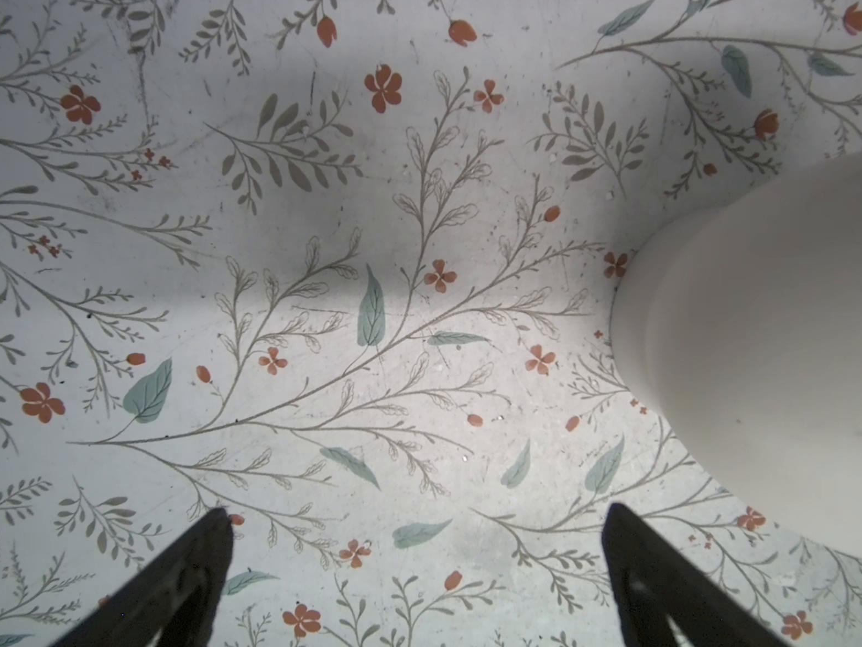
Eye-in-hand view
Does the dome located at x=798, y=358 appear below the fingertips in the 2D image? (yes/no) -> no
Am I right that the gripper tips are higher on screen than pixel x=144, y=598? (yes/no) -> yes
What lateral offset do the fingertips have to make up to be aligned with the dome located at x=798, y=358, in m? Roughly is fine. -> right by 0.10 m
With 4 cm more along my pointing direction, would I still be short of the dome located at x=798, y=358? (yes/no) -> no
